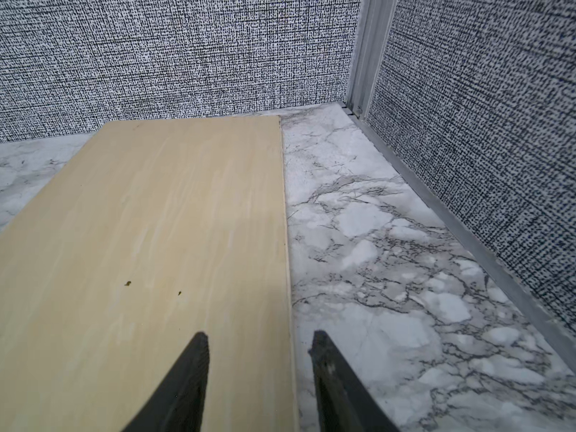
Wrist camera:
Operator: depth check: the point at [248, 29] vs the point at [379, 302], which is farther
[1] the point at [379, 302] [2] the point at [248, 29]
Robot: [2] the point at [248, 29]
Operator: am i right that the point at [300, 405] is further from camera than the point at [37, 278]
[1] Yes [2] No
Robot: [2] No
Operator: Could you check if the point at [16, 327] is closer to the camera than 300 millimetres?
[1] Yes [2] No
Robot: [1] Yes
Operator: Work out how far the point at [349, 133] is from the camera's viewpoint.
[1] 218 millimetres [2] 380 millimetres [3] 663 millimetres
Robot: [2] 380 millimetres
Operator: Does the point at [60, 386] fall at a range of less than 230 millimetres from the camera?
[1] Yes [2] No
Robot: [1] Yes
